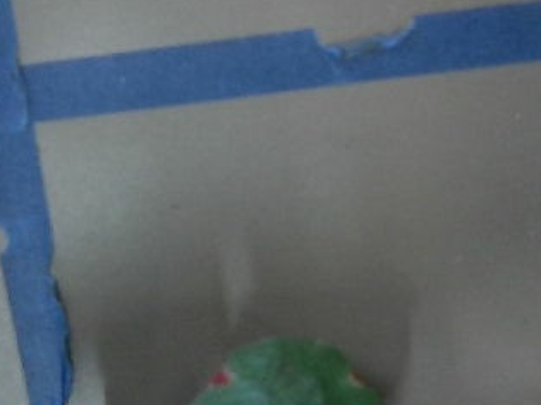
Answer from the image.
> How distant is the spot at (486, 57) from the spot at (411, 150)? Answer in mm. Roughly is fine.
about 20 mm
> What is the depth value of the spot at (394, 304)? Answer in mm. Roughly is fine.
about 145 mm
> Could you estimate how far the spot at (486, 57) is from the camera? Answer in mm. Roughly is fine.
about 133 mm
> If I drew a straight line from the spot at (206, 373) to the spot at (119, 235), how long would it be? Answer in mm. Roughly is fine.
about 30 mm
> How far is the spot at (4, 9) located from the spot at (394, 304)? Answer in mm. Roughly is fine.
about 85 mm
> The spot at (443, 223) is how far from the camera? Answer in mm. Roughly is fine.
about 141 mm
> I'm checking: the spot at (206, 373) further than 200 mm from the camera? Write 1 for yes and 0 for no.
0
